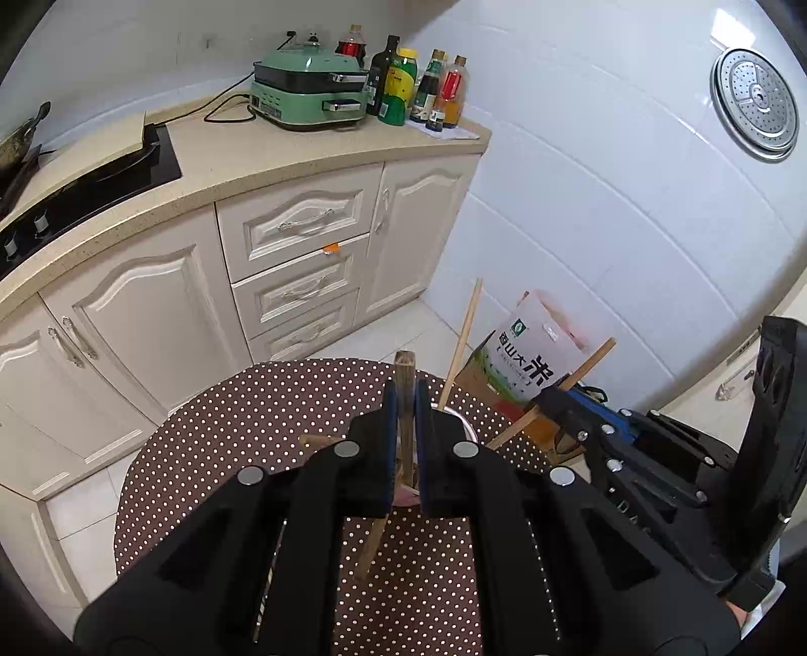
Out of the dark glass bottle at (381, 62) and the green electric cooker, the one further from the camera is the dark glass bottle.
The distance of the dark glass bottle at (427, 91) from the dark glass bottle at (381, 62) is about seven inches.
